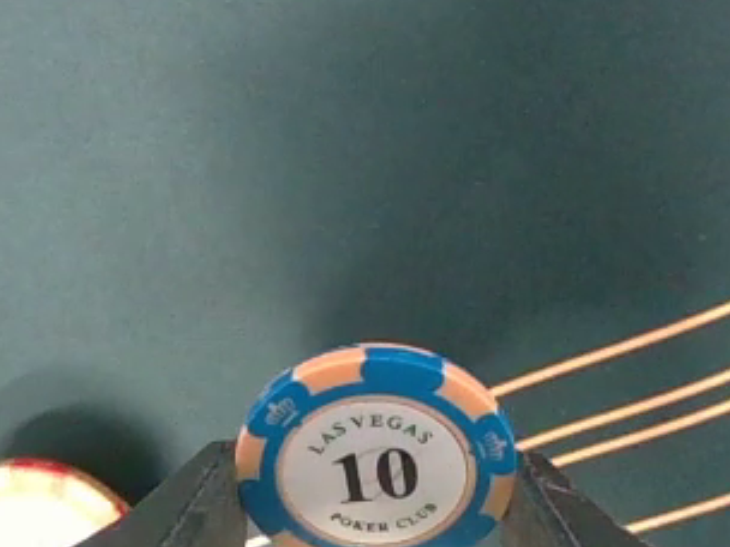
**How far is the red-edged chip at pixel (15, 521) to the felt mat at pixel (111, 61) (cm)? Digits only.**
8

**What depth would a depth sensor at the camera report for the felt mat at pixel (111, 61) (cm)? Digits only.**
16

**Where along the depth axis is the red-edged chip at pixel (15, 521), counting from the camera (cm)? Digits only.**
17

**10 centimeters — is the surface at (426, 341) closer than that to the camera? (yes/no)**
no

